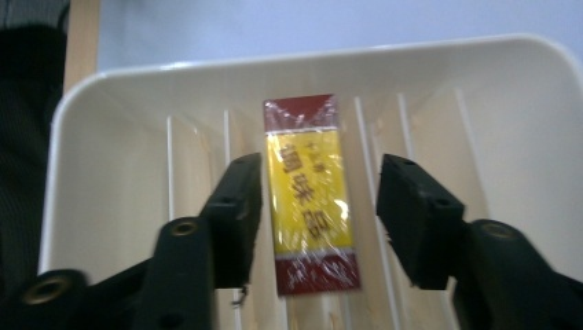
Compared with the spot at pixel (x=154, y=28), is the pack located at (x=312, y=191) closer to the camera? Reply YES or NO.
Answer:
YES
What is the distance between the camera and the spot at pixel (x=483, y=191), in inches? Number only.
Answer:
5.9
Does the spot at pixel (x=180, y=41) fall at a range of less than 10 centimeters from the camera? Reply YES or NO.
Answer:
NO
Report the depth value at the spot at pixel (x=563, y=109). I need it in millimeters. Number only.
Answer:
139
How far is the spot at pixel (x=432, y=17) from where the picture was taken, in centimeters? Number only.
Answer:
25.2
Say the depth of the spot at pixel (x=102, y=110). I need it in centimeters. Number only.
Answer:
14.3
